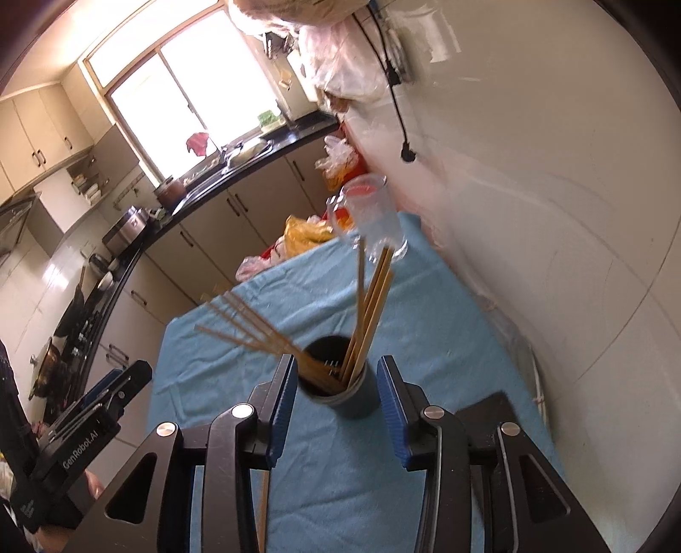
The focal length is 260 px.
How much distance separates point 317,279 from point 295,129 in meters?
1.41

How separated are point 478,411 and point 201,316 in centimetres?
62.6

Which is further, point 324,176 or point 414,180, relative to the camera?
point 324,176

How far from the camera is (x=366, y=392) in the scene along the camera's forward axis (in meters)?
0.28

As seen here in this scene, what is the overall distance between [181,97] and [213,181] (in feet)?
2.69

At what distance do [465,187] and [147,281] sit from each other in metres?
1.68

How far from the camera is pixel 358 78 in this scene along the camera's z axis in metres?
0.43

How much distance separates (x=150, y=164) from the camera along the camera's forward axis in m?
1.49

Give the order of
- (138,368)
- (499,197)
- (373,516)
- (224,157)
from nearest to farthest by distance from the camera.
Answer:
1. (138,368)
2. (373,516)
3. (499,197)
4. (224,157)

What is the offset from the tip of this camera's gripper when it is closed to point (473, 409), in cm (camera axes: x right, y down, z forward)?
(16.3, 10.0, 12.9)

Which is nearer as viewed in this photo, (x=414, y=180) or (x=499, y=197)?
(x=499, y=197)

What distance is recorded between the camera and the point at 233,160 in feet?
4.40

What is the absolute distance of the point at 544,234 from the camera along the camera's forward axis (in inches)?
10.40

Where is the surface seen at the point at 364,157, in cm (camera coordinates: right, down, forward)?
(13.4, -64.0, 109.8)

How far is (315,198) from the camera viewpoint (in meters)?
1.44

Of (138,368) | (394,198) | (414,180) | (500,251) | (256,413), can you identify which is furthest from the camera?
(394,198)

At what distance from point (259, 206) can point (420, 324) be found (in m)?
1.29

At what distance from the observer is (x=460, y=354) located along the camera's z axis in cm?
31.8

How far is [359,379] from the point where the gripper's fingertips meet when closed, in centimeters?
13.3

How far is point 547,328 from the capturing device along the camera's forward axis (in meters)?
0.33

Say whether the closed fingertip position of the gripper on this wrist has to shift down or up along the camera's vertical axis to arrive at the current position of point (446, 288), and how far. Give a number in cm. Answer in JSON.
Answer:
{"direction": "up", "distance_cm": 4.6}

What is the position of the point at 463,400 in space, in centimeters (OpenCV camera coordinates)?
(15.8, 13.2, 27.7)

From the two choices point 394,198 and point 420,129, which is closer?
point 420,129

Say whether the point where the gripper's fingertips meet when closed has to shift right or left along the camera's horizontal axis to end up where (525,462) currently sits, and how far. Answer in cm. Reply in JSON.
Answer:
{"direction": "right", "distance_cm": 5.1}

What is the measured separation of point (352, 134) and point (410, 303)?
997 mm

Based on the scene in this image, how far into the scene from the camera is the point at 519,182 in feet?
0.88

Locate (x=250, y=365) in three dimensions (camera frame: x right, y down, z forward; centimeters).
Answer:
(-15.2, 12.9, 44.2)
